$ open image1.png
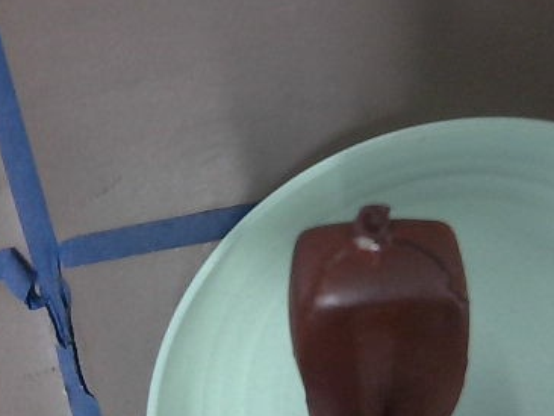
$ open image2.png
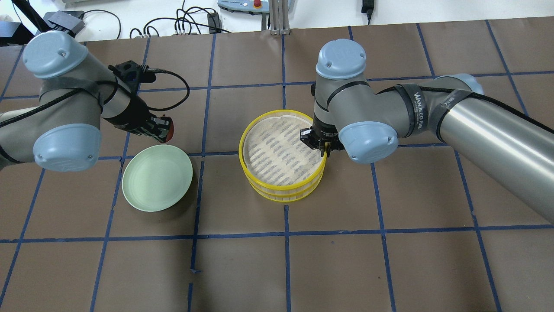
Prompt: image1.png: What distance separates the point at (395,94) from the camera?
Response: 24.5cm

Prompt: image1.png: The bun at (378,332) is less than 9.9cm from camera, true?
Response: nope

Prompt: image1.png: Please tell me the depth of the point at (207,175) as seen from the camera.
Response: 25.6cm

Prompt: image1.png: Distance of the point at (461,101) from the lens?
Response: 24.4cm

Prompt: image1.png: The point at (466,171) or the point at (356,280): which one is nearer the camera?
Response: the point at (356,280)

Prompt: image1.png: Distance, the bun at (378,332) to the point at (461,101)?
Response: 12.5cm

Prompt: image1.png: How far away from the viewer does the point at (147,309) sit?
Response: 26.8cm

